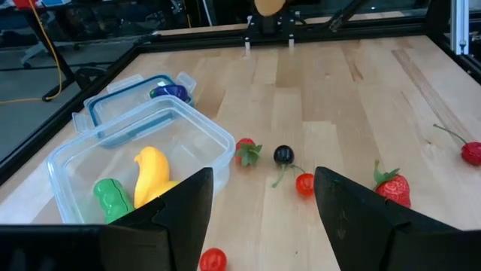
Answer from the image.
> Imagine looking back at the camera from the far side of the scene. Would the strawberry seen at (248,150) be on your left or right compared to the yellow plastic toy banana seen at (154,184)?
A: left
B: right
A
> Would a block dropped immediately to the image-left of the yellow plastic toy banana seen at (154,184) crowd the space between the yellow plastic toy banana seen at (154,184) and the strawberry seen at (248,150)?
A: yes
B: no
B
